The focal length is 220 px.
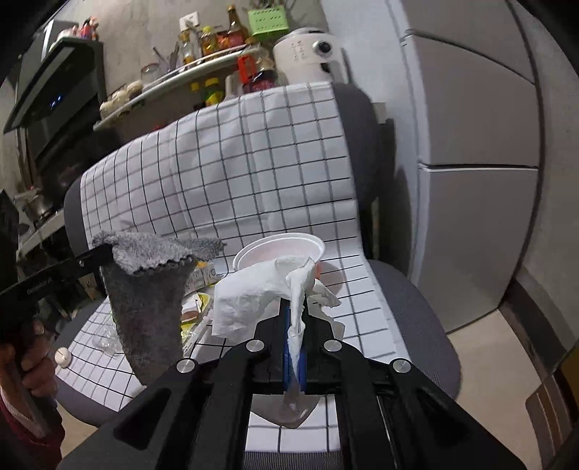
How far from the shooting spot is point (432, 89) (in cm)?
26.0

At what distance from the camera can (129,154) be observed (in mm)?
376

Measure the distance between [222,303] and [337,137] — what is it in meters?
0.354

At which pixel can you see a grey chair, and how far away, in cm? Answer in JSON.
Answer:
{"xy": [416, 307], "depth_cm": 27.2}

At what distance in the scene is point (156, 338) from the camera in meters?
0.207

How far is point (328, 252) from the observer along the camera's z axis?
44.1 centimetres

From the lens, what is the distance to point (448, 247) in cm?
42.9

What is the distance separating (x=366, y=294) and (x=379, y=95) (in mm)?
487

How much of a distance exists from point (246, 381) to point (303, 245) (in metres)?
0.340

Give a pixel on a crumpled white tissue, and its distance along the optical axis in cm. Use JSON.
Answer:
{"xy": [261, 293], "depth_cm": 10.9}

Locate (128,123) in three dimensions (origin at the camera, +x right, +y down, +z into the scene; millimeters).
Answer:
(-734, -556, 686)

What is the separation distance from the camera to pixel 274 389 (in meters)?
0.064

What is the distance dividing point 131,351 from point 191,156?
1.172 feet

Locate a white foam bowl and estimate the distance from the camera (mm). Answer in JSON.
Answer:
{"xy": [282, 250], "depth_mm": 409}

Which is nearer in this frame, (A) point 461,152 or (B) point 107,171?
(A) point 461,152

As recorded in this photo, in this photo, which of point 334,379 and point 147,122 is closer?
point 334,379

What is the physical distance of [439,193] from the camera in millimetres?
361

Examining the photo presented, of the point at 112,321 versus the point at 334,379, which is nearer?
the point at 334,379

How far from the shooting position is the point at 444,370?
0.180m

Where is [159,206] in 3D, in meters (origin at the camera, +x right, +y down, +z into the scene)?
(-0.276, -0.083, 0.402)

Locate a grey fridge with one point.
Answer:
[478,163]
